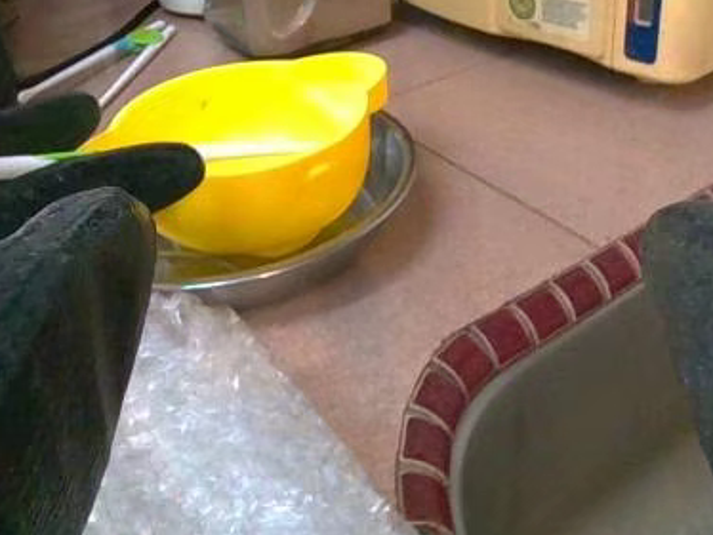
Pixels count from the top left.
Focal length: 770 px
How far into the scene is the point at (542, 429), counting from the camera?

304 millimeters

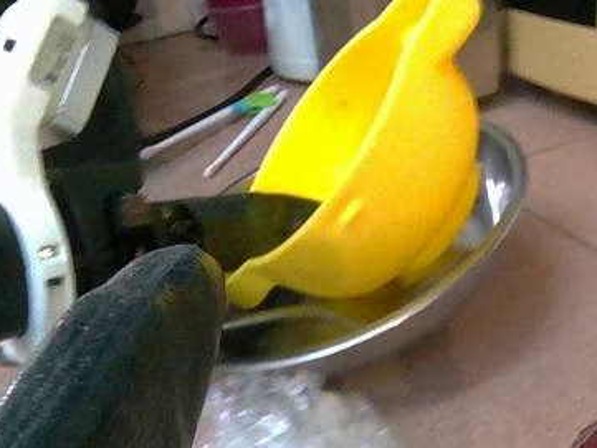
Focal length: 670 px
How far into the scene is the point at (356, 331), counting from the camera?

206 millimeters

